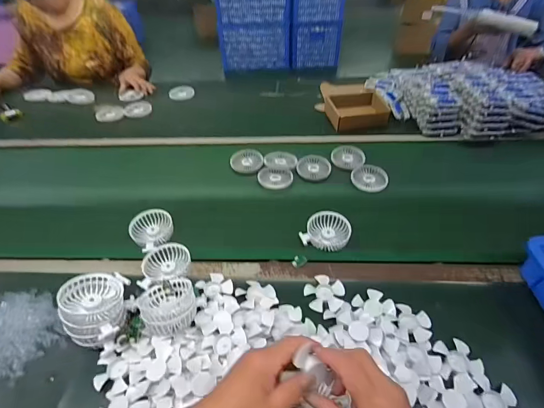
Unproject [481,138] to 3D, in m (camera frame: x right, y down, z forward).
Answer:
(0.580, -0.183, 0.882)

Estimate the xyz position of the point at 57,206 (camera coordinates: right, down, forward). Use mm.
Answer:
(-561, 8, 817)

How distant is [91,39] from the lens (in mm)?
1180

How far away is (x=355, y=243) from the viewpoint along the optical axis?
79.7 centimetres

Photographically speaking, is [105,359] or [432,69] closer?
[105,359]

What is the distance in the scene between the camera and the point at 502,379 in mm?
490

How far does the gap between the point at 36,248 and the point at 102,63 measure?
2.671 ft

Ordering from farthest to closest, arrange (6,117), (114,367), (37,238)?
(6,117) → (37,238) → (114,367)

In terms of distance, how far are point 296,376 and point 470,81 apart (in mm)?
975

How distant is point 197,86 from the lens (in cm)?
115.6

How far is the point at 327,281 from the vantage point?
597 mm

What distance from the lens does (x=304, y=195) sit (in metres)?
0.88

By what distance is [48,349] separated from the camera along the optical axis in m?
0.52

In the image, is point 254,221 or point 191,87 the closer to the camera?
point 254,221

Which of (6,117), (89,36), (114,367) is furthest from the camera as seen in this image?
(89,36)

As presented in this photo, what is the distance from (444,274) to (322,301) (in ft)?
0.81

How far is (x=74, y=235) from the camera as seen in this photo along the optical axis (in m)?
0.82

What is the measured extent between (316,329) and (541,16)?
4.565 feet

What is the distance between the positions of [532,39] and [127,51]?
1.55 m

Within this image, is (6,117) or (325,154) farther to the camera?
(6,117)

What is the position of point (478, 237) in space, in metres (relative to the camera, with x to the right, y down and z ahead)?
(0.349, 0.057, 0.539)

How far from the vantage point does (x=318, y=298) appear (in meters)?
0.57

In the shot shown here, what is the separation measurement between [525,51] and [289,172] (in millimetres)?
984
